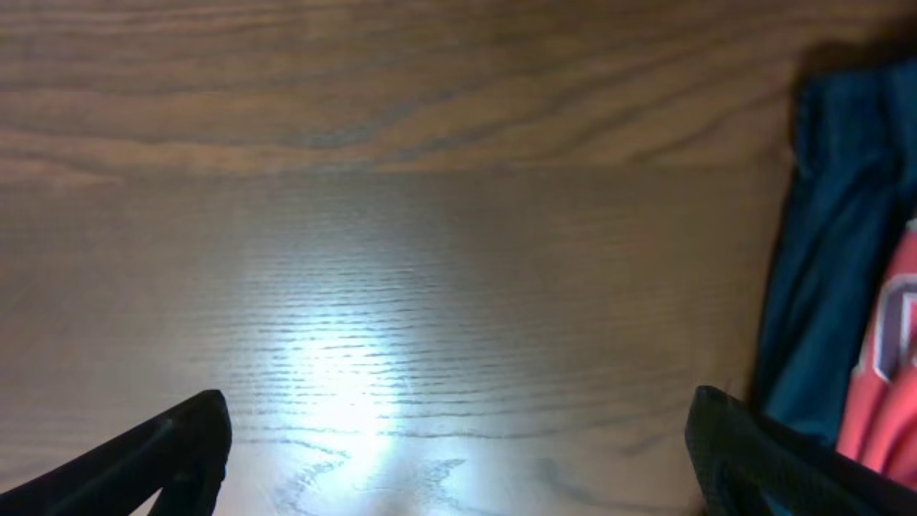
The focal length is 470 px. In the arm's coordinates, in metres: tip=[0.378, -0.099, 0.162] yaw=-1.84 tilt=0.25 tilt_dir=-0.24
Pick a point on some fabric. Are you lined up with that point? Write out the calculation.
Fabric: at (854, 179)
Going straight down, the gripper lands at: (458, 263)
Gap right in the image ≈ 0.197 m
Gap up in the image ≈ 0.048 m
Image right, in the arm's axes = (cos(yaw), sin(yaw)) = (cos(-1.84), sin(-1.84)) = (-0.266, -0.964)
Image up, in the arm's axes = (-sin(yaw), cos(yaw)) = (0.964, -0.266)
Move = gap right · image right + gap up · image up = 0.197 · (-0.266, -0.964) + 0.048 · (0.964, -0.266) = (-0.006, -0.203) m
Goal = tip + move = (0.378, -0.099) + (-0.006, -0.203) = (0.372, -0.302) m
Distance to move = √((-0.006)² + (-0.203)²) = 0.203 m
Lined up (within 0.02 m)? 0.203 ≥ 0.02, so no
